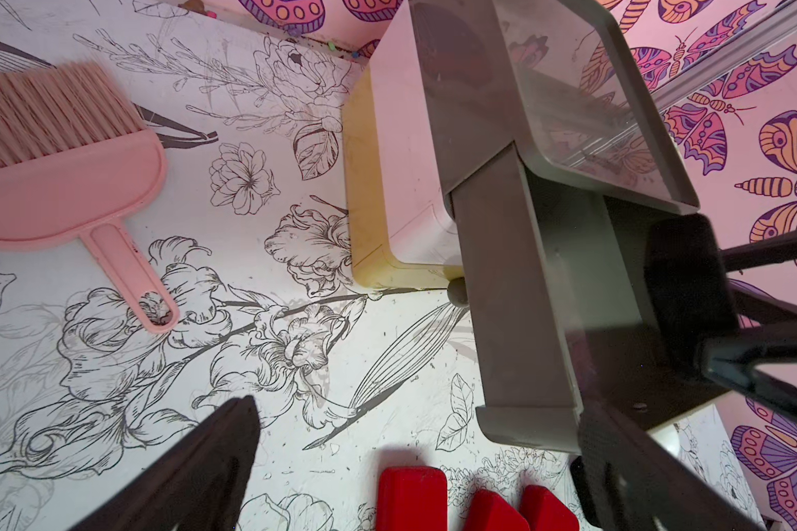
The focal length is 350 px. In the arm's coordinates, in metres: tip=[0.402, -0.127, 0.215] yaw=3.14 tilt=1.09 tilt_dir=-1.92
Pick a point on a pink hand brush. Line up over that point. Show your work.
Pink hand brush: at (49, 172)
Spot straight below the gripper: (266, 429)
Offset right in the image ≈ -0.166 m
Offset up in the image ≈ 0.137 m
Image right, in the arm's axes = (cos(yaw), sin(yaw)) = (cos(3.14), sin(3.14)) = (-1.000, 0.002)
Image up, in the arm's axes = (-sin(yaw), cos(yaw)) = (-0.002, -1.000)
Move = offset right · image right + offset up · image up = -0.166 · (-1.000, 0.002) + 0.137 · (-0.002, -1.000) = (0.166, -0.137) m
Target = tip + move = (0.402, -0.127) + (0.166, -0.137) = (0.568, -0.264) m
Distance to move = √(0.166² + (-0.137)²) = 0.215 m
Lined up before moving (within 0.02 m)? 0.215 ≥ 0.02, so no
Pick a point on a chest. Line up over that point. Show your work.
Chest: at (520, 295)
Spot straight below the gripper: (266, 429)
Offset right in the image ≈ 0.064 m
Offset up in the image ≈ 0.049 m
Image right, in the arm's axes = (cos(yaw), sin(yaw)) = (cos(3.14), sin(3.14)) = (-1.000, 0.002)
Image up, in the arm's axes = (-sin(yaw), cos(yaw)) = (-0.002, -1.000)
Move = offset right · image right + offset up · image up = 0.064 · (-1.000, 0.002) + 0.049 · (-0.002, -1.000) = (-0.064, -0.049) m
Target = tip + move = (0.402, -0.127) + (-0.064, -0.049) = (0.338, -0.176) m
Distance to move = √((-0.064)² + (-0.049)²) = 0.081 m
Lined up before moving (within 0.02 m)? 0.081 ≥ 0.02, so no
